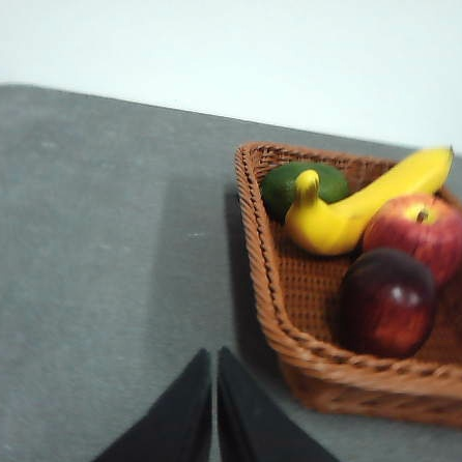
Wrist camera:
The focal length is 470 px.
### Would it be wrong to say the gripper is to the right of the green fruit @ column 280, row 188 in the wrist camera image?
yes

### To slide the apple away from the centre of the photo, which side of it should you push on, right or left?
left

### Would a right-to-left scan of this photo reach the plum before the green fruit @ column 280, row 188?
yes

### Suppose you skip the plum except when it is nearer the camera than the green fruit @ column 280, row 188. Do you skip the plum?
no

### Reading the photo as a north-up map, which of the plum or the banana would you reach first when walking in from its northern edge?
the banana

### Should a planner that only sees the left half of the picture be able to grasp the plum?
no

